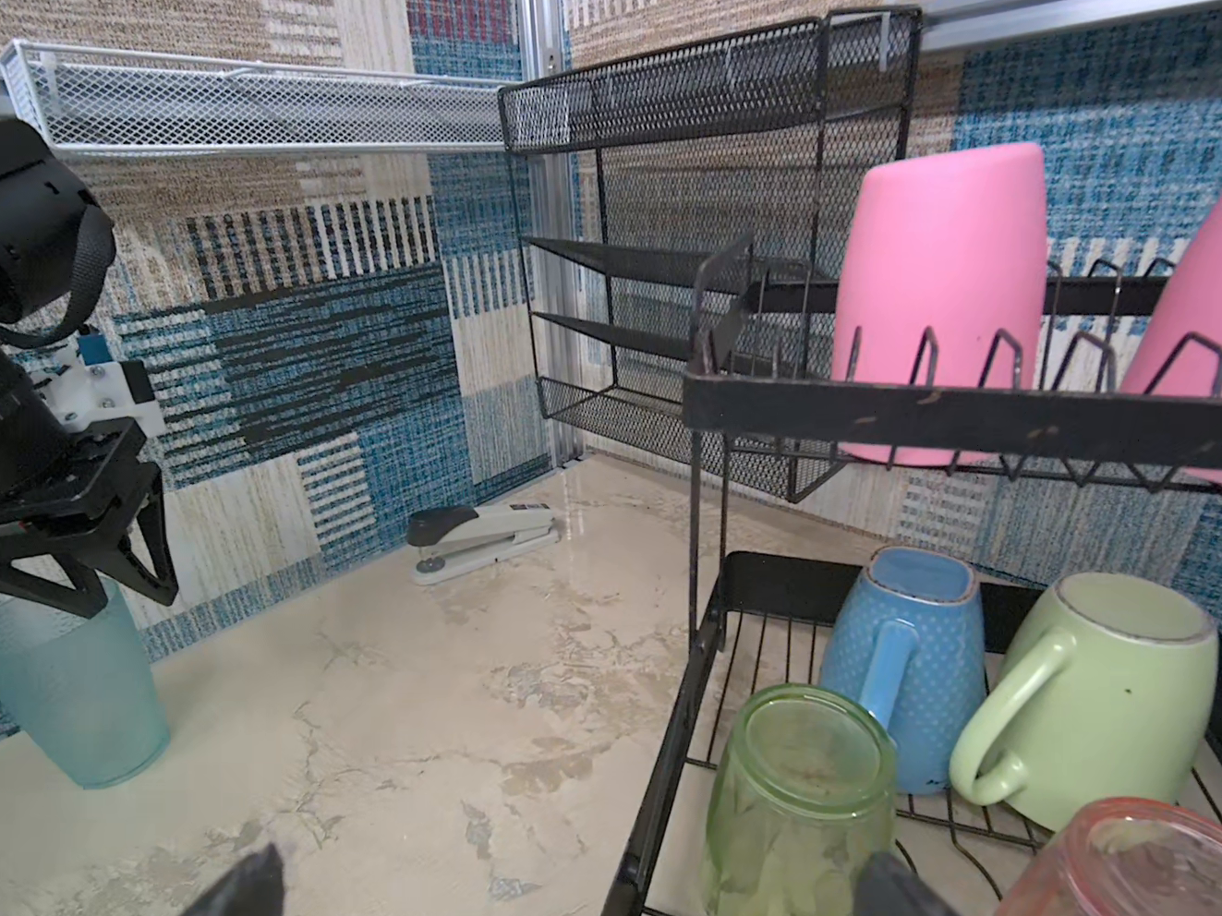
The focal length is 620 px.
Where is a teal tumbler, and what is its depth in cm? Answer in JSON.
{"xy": [65, 667], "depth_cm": 36.6}
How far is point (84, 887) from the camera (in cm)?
35.5
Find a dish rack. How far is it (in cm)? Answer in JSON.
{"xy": [1074, 431], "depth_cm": 17.6}
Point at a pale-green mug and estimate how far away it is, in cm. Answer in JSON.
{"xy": [1087, 728], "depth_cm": 28.5}
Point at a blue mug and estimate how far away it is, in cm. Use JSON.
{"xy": [908, 635], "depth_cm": 29.9}
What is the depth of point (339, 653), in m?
0.519
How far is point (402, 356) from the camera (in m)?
0.693
